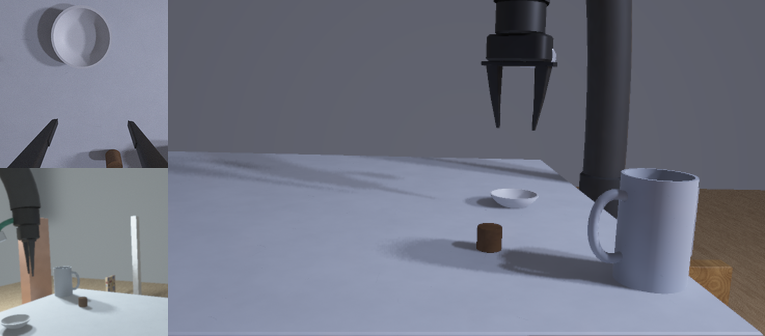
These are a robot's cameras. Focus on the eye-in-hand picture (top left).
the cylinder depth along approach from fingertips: 4 in.
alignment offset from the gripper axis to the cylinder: 1 in right, 6 in down.
